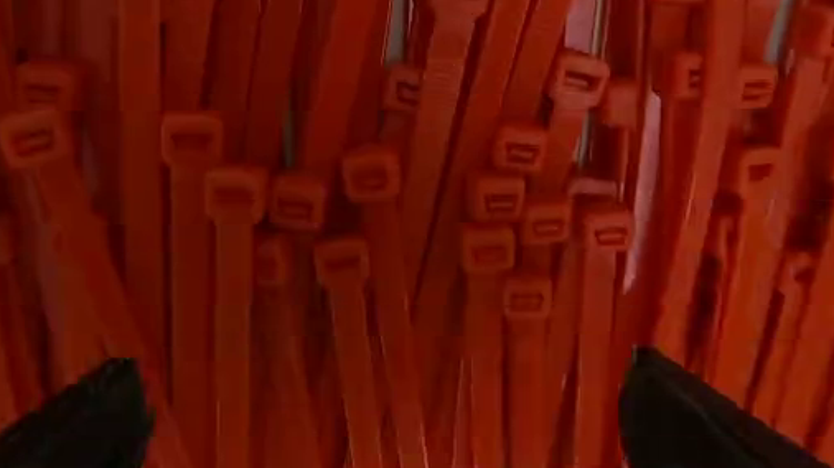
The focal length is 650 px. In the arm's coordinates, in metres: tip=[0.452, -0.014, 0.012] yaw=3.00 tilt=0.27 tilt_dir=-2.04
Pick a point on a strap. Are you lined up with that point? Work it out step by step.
Strap: at (343, 269)
Going straight down, the gripper lands at: (374, 321)
Gap right in the image ≈ -0.006 m
Gap up in the image ≈ 0.010 m
Image right, in the arm's axes = (cos(yaw), sin(yaw)) = (cos(3.00), sin(3.00)) = (-0.990, 0.141)
Image up, in the arm's axes = (-sin(yaw), cos(yaw)) = (-0.141, -0.990)
Move = gap right × image right + gap up × image up = -0.006 × (-0.990, 0.141) + 0.010 × (-0.141, -0.990) = (0.005, -0.011) m
Goal = tip + move = (0.452, -0.014) + (0.005, -0.011) = (0.457, -0.025) m
Distance to move = √(0.005² + (-0.011)²) = 0.012 m
Lined up (within 0.02 m)? 0.012 < 0.02, so yes
